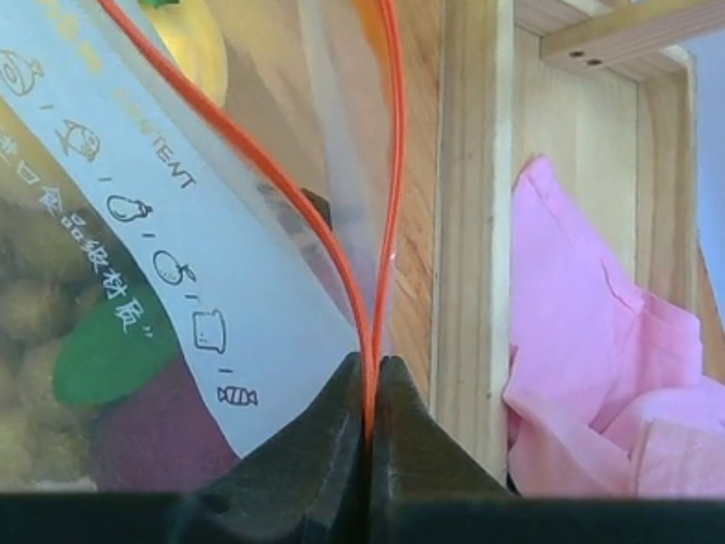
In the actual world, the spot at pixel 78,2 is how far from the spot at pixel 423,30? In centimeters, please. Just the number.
32.2
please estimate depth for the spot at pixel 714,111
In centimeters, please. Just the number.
62.3
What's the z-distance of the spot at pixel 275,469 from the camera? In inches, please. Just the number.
3.4
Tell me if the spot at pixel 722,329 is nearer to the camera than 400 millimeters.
nope
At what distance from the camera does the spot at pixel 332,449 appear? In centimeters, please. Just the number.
9.4
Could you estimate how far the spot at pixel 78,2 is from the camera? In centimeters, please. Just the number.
17.6
